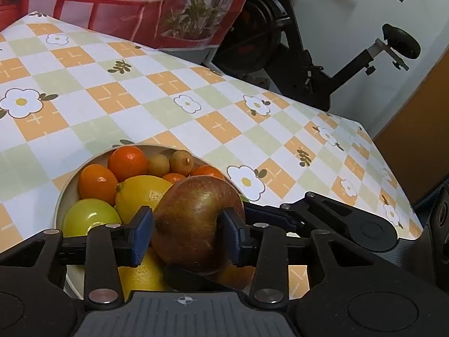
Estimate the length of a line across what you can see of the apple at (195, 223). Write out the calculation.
Actual span ≈ 5.7 cm
Endpoints: (178, 266), (214, 176)
Apparent span = sqrt((214 - 178)^2 + (266 - 176)^2) = 97 px
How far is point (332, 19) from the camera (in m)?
1.28
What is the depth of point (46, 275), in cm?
6.5
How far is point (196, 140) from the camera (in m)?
0.37
